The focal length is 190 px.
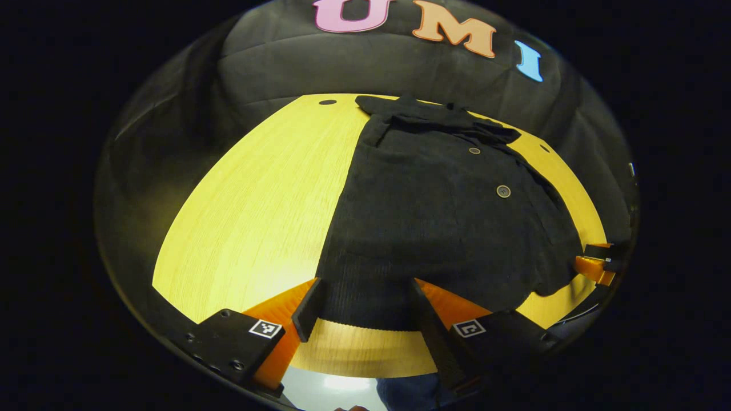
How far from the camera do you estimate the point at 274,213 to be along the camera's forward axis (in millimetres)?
187

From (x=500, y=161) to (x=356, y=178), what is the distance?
0.271 metres

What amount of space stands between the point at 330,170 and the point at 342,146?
68mm

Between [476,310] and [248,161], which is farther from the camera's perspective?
[248,161]

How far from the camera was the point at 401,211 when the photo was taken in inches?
7.40

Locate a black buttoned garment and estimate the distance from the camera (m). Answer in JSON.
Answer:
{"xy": [434, 216], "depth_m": 0.182}

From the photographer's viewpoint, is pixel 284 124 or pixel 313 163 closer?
pixel 313 163

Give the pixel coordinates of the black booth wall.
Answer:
(297,63)

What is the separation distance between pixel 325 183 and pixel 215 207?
0.166 m

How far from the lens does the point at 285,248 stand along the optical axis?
162 millimetres

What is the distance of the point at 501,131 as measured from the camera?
29.9 cm

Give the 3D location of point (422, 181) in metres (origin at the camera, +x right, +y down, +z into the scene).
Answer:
(0.072, -0.038, 0.218)

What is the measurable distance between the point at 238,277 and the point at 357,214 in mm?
146

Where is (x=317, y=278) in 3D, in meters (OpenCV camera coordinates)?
(-0.039, 0.066, 0.133)

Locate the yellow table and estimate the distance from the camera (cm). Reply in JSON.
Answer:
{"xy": [251, 216], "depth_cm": 18.3}

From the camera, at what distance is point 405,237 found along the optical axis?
167 millimetres

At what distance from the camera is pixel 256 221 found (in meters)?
0.179

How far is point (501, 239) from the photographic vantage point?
0.157m

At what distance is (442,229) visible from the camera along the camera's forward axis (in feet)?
0.560

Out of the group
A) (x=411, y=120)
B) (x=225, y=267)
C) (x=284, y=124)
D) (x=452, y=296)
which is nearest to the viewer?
(x=452, y=296)
